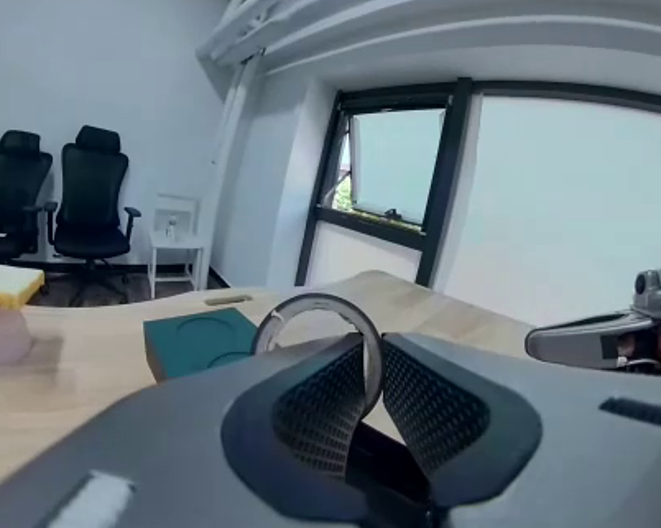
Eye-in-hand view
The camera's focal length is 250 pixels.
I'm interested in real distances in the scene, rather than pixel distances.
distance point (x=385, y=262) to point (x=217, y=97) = 210 centimetres
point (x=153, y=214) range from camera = 191 centimetres
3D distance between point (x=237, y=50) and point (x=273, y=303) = 200 centimetres
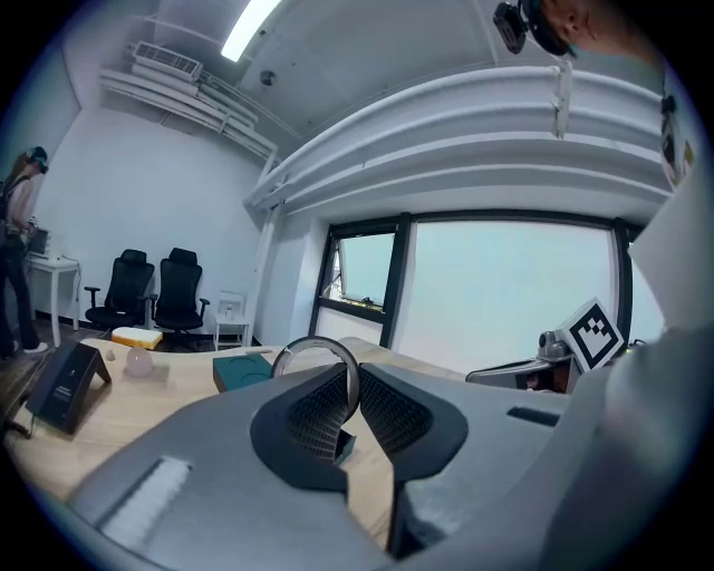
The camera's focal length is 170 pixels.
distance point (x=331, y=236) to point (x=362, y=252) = 41 centimetres
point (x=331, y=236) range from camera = 192 centimetres
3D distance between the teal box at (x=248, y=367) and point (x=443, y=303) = 123 centimetres
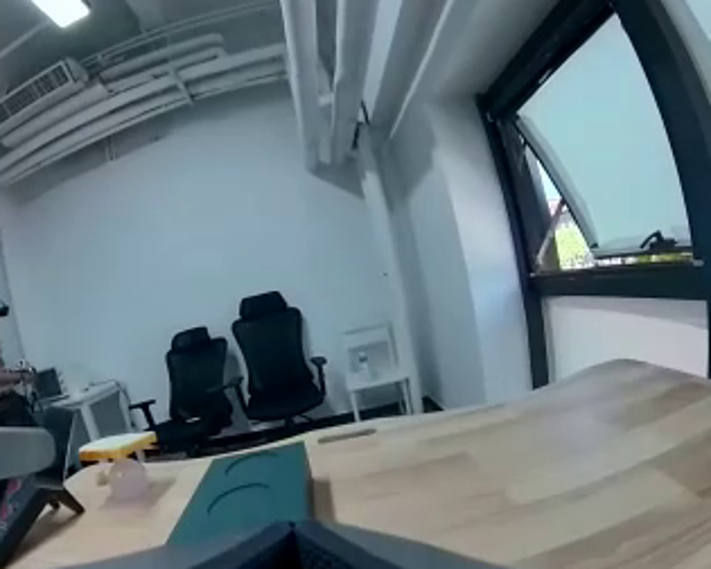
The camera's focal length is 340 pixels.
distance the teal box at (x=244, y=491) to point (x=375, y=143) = 233 centimetres
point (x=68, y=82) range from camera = 174 centimetres
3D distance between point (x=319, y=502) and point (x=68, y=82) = 286 centimetres
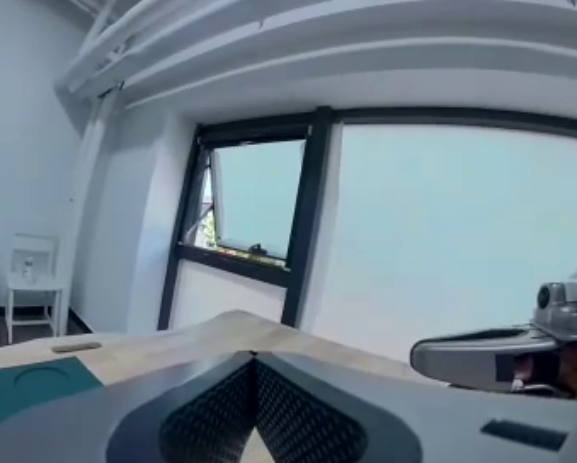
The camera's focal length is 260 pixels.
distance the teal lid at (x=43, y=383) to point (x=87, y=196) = 223 centimetres
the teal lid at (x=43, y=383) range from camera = 22 centimetres
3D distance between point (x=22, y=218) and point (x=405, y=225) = 266 centimetres
